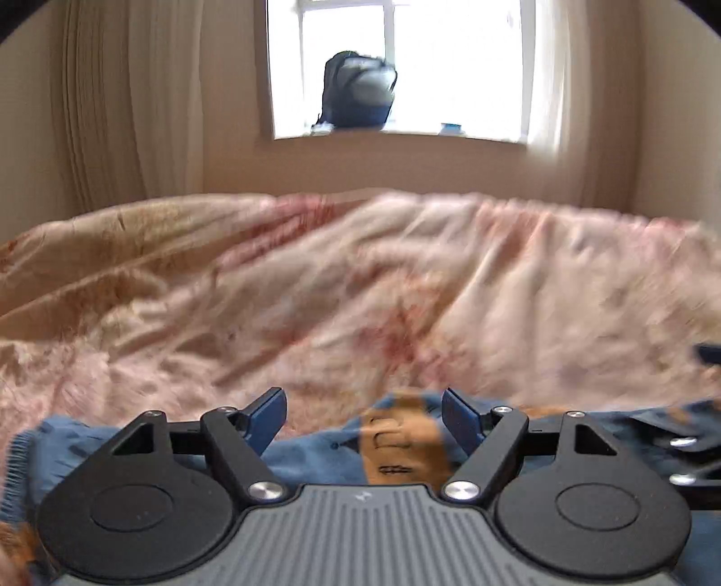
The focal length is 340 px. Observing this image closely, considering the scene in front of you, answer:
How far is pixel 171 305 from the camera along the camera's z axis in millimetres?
264

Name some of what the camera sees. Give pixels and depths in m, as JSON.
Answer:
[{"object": "pink blanket", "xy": [361, 293], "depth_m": 0.269}, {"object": "pants", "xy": [316, 455], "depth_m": 0.142}]

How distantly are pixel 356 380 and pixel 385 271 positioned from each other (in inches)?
4.59

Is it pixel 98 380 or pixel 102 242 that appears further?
pixel 102 242

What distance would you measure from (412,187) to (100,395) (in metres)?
1.493

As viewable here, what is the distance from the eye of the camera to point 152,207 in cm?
36.4

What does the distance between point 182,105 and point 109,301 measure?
1.357m

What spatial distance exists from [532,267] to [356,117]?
1.416 meters

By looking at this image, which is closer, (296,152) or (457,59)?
(296,152)

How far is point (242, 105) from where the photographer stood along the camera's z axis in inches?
49.41

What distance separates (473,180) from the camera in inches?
56.35

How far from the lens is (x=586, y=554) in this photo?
3.5 cm

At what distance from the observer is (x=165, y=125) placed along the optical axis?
3.819 feet

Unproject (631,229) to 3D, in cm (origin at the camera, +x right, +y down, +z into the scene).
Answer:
(39.7, -12.4, 37.4)

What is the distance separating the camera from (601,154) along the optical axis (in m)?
1.146

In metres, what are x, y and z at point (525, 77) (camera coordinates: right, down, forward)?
(0.984, -1.433, 1.514)

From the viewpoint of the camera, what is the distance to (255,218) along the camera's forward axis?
1.180 ft
